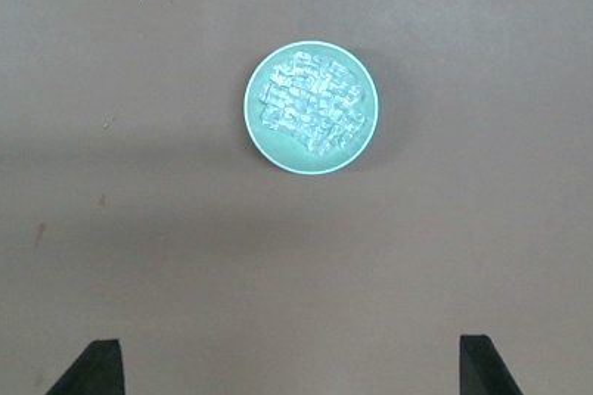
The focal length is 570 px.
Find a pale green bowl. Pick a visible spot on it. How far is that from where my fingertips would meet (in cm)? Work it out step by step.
Where the fingertips would meet: at (291, 347), depth ~ 16.4 cm
Pale green bowl: at (275, 145), depth ~ 59.9 cm
Forward = object depth - fingertip depth = 59.9 - 16.4 = 43.5 cm
Right of the fingertips ~ -4.6 cm
Down from the fingertips ~ -5.4 cm
Straight-line distance = sqrt(forward**2 + right**2 + down**2) = sqrt(43.5**2 + (-4.6)**2 + (-5.4)**2) = 44.1 cm
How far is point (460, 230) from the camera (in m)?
0.645
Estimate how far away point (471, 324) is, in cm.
66.1
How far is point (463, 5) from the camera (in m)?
0.609
